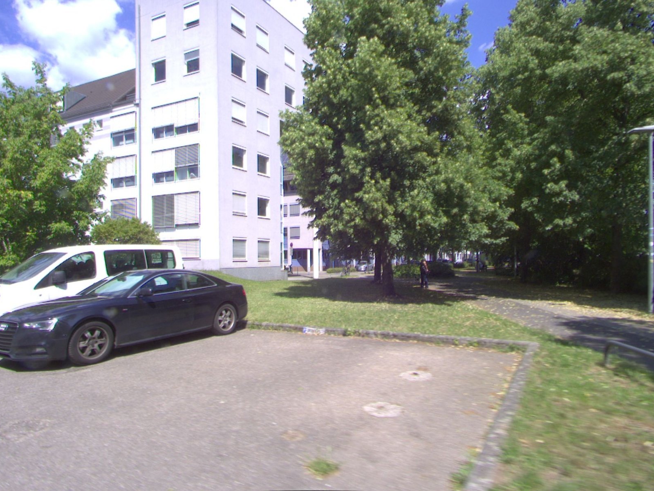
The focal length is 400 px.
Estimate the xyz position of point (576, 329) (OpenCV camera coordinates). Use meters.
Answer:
(5.19, 1.69, 8.54)

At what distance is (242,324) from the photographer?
913 centimetres

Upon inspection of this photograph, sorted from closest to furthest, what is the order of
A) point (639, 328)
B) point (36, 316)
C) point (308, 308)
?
point (36, 316), point (639, 328), point (308, 308)

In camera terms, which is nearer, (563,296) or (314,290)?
(563,296)

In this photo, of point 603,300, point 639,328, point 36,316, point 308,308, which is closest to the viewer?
point 36,316

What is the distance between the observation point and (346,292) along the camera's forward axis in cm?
1803

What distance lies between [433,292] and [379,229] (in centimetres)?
618

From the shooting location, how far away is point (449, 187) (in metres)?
11.9

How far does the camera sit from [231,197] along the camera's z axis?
2694cm

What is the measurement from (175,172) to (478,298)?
21431mm

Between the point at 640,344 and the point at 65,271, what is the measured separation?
35.2 feet

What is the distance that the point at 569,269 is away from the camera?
22550 mm

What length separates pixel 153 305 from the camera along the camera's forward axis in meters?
6.75

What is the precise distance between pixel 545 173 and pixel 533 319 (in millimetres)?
5069

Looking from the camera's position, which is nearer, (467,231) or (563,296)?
(467,231)

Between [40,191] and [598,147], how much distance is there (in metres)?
19.6

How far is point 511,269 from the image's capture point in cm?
3278

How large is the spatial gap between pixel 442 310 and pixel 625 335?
4356mm

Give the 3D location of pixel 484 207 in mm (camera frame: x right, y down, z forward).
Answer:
(4237, -994, 11065)

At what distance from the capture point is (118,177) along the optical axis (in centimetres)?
2981

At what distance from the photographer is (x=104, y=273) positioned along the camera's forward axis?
28.5ft

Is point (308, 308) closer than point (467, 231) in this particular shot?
Yes

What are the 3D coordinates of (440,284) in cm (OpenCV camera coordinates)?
(633, 213, 2274)
